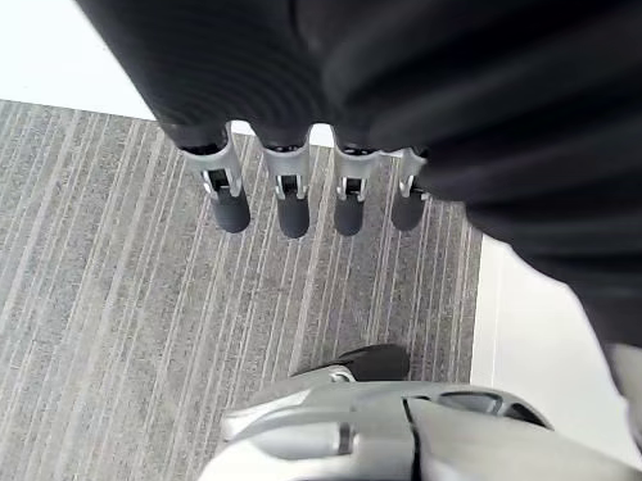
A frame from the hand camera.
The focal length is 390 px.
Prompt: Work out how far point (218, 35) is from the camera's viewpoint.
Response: 2.7in

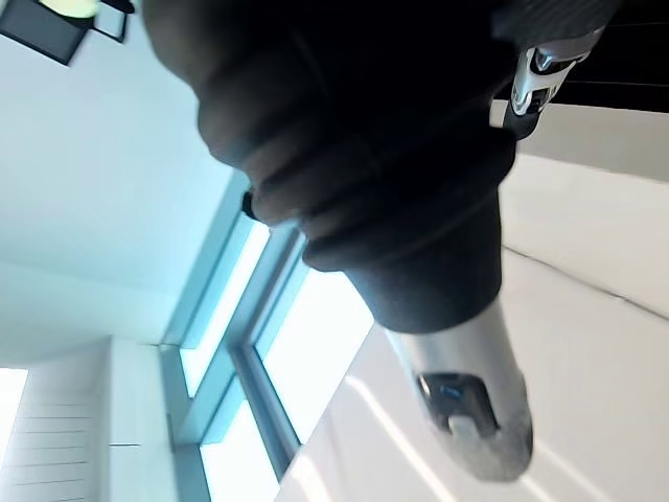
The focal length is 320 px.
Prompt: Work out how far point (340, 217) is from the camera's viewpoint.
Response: 2.7in

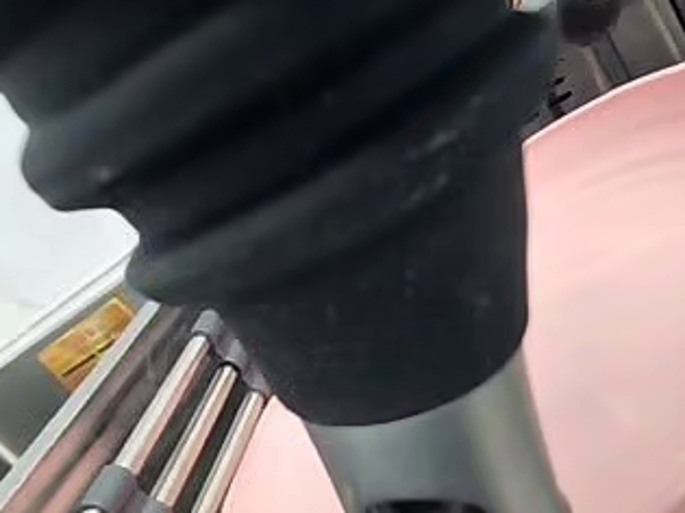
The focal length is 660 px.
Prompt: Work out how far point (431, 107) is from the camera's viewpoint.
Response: 2.0in

